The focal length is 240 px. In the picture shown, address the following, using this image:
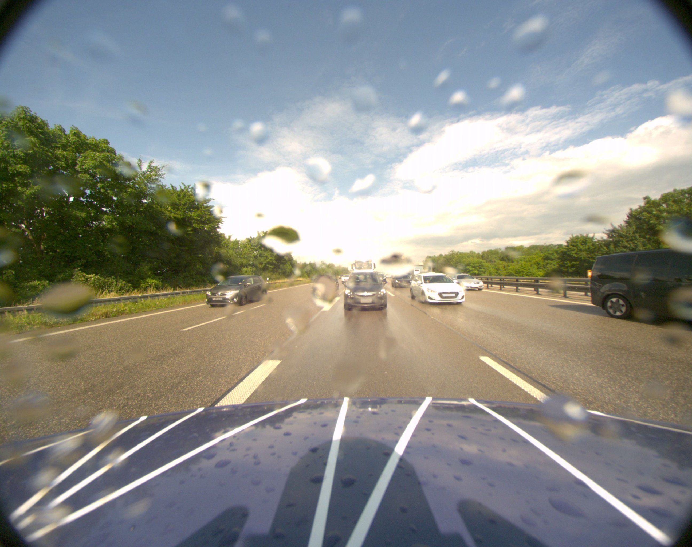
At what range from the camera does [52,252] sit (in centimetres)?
1274

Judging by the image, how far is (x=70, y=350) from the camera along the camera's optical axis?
19.3 feet

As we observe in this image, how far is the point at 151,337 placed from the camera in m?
6.94

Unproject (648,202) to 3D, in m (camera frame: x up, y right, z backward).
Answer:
(9.83, 40.05, -32.37)

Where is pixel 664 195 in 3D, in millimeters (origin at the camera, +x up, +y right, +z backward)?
(9982, 39524, -30291)

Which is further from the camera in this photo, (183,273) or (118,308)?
(183,273)

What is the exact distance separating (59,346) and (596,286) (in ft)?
50.7

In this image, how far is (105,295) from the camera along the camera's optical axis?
12.9 metres

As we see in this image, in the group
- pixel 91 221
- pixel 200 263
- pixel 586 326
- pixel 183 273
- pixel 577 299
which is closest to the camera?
pixel 586 326

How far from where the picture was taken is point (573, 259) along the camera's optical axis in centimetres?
4111

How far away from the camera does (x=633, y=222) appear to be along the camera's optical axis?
3222 cm

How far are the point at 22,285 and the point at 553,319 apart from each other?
830 inches

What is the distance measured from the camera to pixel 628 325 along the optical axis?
6752mm

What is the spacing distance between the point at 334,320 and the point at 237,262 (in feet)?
74.6

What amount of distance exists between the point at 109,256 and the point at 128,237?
1.51 meters

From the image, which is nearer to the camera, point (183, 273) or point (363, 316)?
point (363, 316)

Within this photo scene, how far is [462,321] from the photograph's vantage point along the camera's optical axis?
7993mm

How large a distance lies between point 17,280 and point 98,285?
2.59 m

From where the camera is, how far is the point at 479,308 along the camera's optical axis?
416 inches

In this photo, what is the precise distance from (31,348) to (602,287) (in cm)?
1610

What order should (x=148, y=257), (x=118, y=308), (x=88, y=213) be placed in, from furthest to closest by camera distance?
(x=148, y=257) → (x=88, y=213) → (x=118, y=308)

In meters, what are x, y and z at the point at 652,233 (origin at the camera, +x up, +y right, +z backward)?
(5.86, 41.36, -32.96)

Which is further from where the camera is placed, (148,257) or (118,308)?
(148,257)
